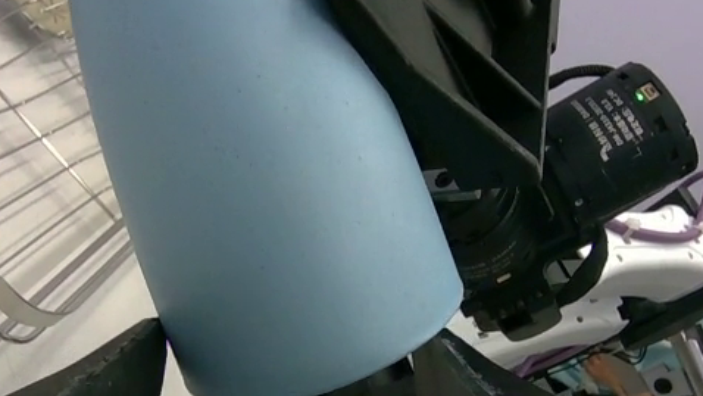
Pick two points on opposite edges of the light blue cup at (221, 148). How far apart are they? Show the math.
True span ~ 6.2 cm
Edge pixels: (115, 187), (381, 90)
Span in the image = sqrt((381 - 115)**2 + (187 - 90)**2) = 283 px
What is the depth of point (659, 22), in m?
0.598
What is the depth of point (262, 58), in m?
0.110
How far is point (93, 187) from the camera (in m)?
0.505
